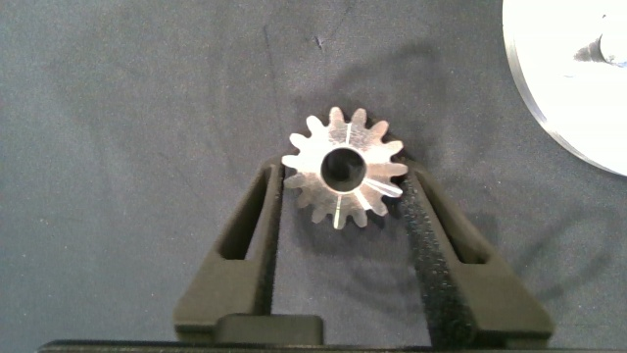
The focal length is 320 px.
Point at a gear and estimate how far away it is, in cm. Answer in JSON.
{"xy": [360, 181], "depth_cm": 11.6}
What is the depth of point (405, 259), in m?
0.14
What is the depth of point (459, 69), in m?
0.12
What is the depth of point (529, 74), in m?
0.11
